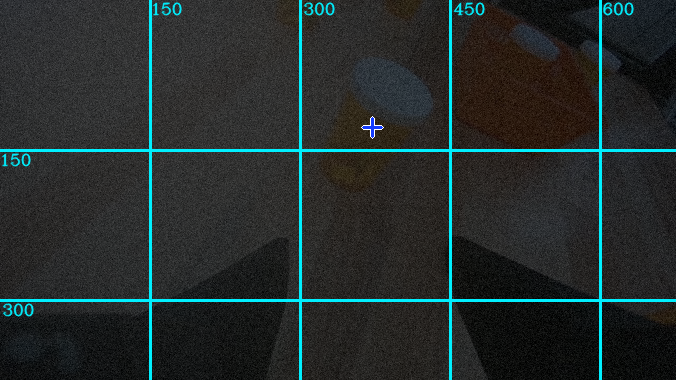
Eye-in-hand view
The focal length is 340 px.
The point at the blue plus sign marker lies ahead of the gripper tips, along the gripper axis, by 3.0 inches.
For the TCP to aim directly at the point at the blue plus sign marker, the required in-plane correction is 0.2 inches to the right and 1.1 inches up.
